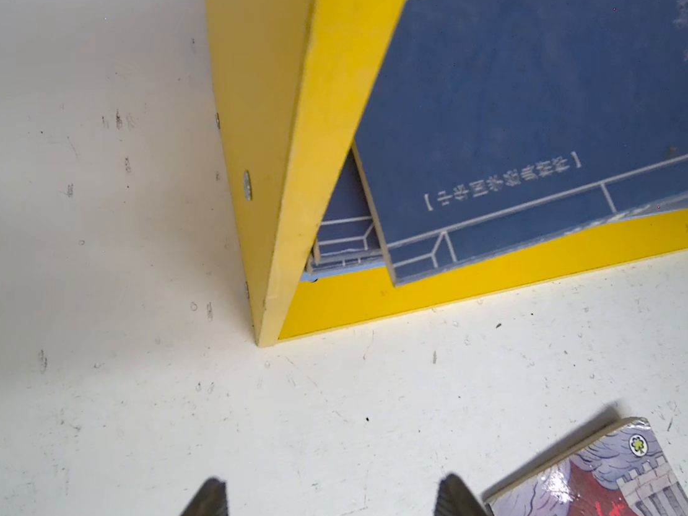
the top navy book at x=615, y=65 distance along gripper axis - 0.082 meters
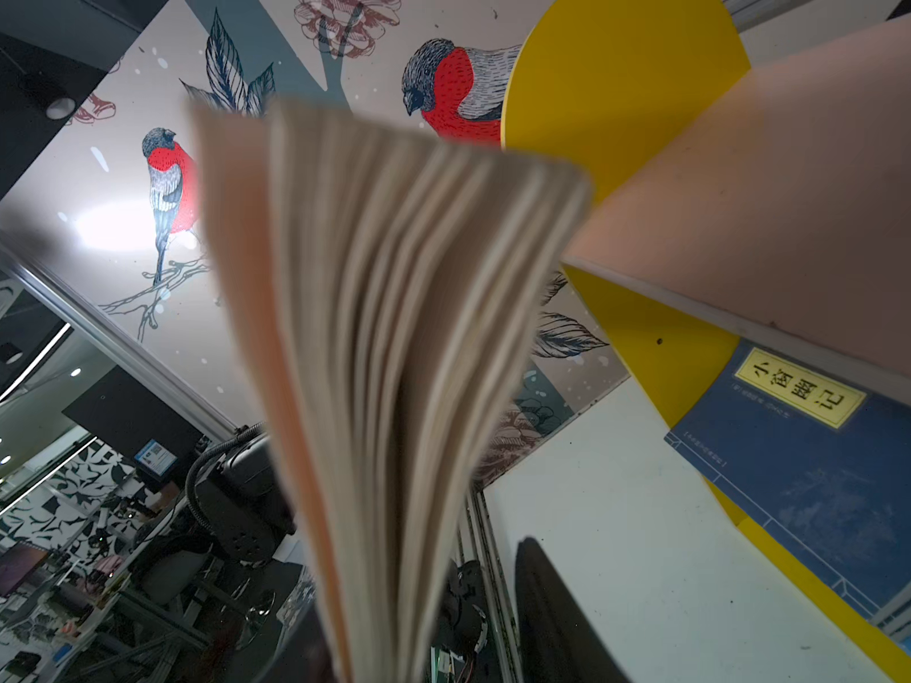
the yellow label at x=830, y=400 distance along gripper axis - 0.182 meters
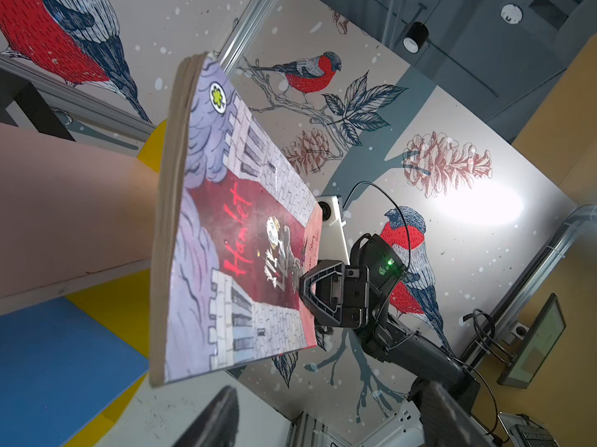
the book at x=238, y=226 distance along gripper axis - 0.076 meters
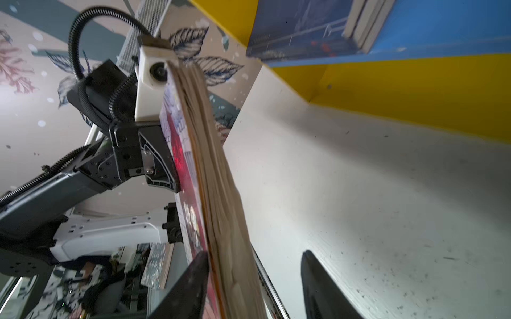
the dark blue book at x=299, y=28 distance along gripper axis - 0.164 meters
